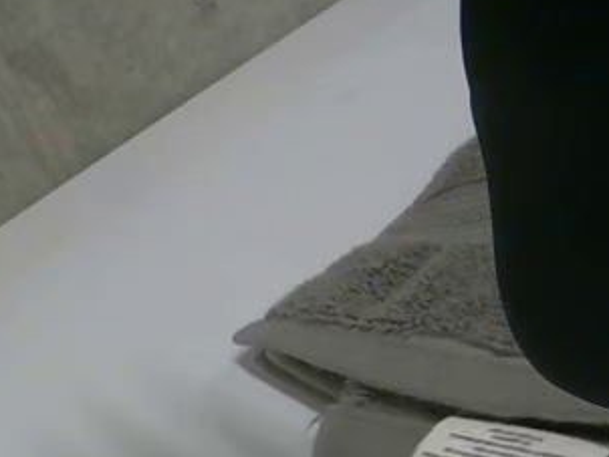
Distance of pixel (63, 341) from the lens (cm)? Roughly is fine.
41 centimetres.
distance camera pixel (75, 131)
[cm] Roughly is fine.
70 centimetres.
What is the range offset of pixel (368, 174) behind pixel (31, 401) (cm)? Roughly is fine.
7 centimetres.
depth of pixel (345, 129)
[cm] Roughly is fine.
51 centimetres.
Straight-line distance, pixel (345, 129) to pixel (345, 113) (cm)? Roughly is fine.
3 centimetres.
I want to know how far pixel (345, 113) is from the camera. [cm] Roughly is fine.
53 centimetres.
Tell me the distance between pixel (75, 131) and pixel (309, 129). [cm] Roughly is fine.
27 centimetres.
Give me the depth of pixel (309, 129). [cm] Roughly is fine.
53 centimetres.
